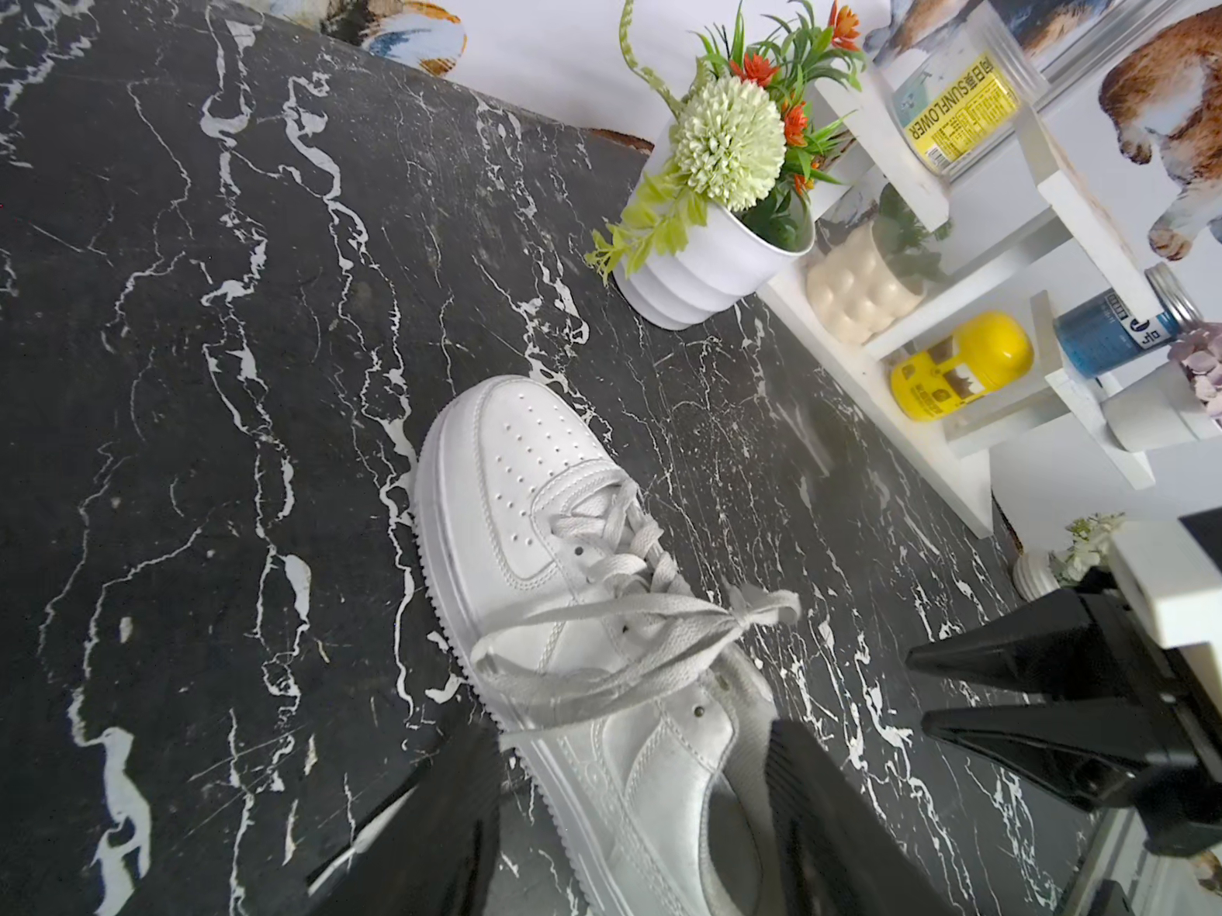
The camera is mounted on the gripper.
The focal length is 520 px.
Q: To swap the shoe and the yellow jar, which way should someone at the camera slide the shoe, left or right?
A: Right.
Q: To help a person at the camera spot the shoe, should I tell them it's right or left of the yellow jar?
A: Left.
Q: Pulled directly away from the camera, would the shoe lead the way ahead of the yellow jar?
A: No.
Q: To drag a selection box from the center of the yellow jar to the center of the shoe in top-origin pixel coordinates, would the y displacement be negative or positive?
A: Positive.
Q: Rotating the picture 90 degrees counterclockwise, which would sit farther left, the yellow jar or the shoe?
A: The yellow jar.
